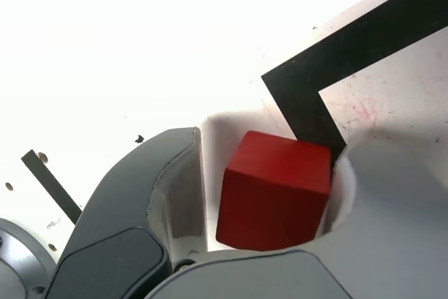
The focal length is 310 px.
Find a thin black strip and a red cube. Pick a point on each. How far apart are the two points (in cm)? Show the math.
Thin black strip: pixel (51, 183), depth ≈ 23.3 cm
Red cube: pixel (274, 192), depth ≈ 11.3 cm
Gap across the image ≈ 14.1 cm
Depth gap = 23.3 − 11.3 = 12.0 cm
Total distance = √(gap across the image² + depth gap²) = √(14.1² + 12.0²) = 18.5 cm
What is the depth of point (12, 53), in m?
0.19
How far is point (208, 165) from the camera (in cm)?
17.1
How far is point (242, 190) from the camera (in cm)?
11.8
